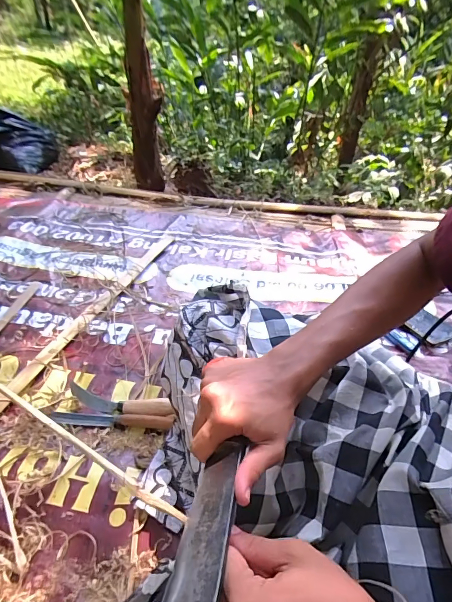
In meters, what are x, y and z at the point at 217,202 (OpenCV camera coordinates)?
(-0.028, -0.321, 1.208)

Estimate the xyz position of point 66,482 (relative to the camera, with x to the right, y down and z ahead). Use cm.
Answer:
(-22.3, 25.3, 51.4)

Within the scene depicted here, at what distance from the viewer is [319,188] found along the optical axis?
2741mm

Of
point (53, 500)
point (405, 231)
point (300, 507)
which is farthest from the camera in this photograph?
point (405, 231)

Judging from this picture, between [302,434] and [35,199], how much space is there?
1.173 meters

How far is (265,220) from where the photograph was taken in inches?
44.67

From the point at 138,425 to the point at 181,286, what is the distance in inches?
14.33

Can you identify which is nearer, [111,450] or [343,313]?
[343,313]

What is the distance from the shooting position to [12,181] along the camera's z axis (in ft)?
4.342

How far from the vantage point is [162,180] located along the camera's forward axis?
6.376ft

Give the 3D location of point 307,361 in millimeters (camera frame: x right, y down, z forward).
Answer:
(76, 56, 345)

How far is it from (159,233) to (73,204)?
0.337m

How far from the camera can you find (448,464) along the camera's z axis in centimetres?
36.9

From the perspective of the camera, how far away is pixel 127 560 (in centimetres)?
44.8

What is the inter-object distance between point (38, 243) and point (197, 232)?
42.6cm

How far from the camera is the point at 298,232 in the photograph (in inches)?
42.16

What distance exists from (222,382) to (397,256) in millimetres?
246

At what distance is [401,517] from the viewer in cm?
34.0

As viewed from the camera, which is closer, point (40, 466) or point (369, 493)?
point (369, 493)

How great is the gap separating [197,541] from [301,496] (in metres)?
0.210

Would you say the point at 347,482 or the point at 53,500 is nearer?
the point at 347,482

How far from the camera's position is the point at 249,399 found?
31.0 cm

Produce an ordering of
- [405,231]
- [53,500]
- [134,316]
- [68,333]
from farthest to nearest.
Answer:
[405,231]
[134,316]
[68,333]
[53,500]
